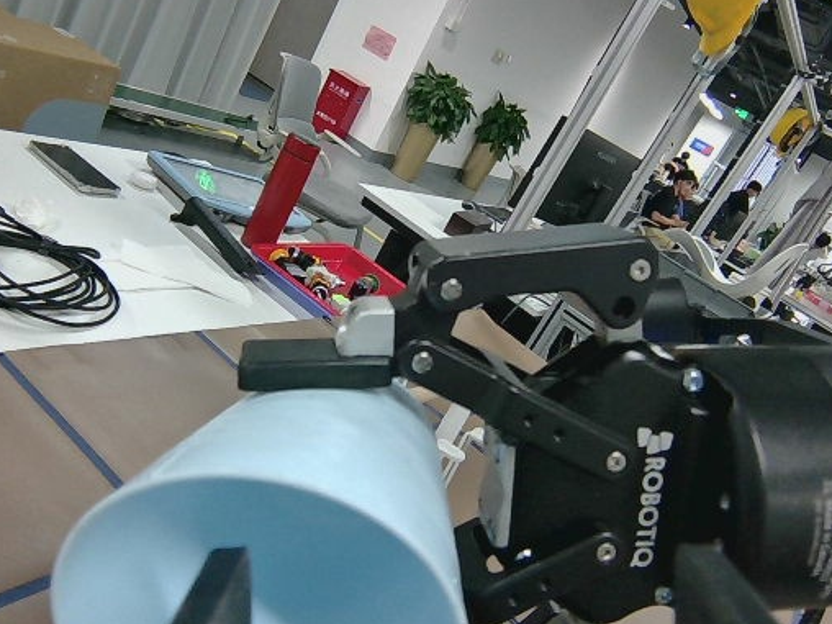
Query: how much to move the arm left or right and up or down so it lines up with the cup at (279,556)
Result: Jog 3.8 cm to the left and 0.8 cm up.
